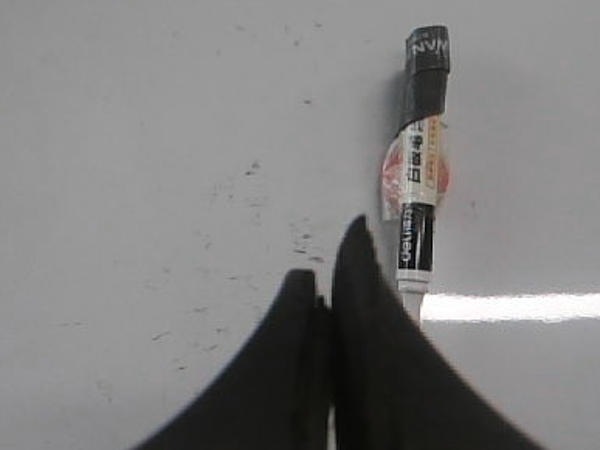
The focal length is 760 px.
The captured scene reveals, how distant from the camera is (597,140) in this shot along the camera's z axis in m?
0.343

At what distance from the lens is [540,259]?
1.103 ft

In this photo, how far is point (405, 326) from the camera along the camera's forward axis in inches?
4.07

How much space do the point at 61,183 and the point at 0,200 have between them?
1.08 inches

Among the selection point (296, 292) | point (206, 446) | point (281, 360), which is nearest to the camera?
point (206, 446)

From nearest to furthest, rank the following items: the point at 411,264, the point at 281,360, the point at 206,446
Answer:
the point at 206,446 < the point at 281,360 < the point at 411,264

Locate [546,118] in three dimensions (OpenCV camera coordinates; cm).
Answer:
(11.4, -4.9, 34.5)

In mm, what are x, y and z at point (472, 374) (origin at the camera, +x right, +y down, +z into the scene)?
(74, 64, 330)

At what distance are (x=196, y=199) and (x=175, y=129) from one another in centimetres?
3.5

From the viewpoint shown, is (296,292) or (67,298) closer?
(296,292)

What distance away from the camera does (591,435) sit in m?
0.324

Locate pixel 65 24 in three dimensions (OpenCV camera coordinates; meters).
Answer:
(-0.112, -0.097, 0.365)

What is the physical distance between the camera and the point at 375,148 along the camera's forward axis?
34.8 centimetres

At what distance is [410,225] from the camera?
316 millimetres

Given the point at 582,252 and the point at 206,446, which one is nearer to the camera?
the point at 206,446

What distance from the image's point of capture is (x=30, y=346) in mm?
343

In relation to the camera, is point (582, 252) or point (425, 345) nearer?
point (425, 345)

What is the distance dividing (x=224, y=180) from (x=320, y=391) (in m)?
0.251

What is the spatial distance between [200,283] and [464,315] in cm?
11.7

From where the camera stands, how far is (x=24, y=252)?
0.349 m

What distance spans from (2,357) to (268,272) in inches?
4.68

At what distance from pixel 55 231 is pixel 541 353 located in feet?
0.724

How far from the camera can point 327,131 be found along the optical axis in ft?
1.150
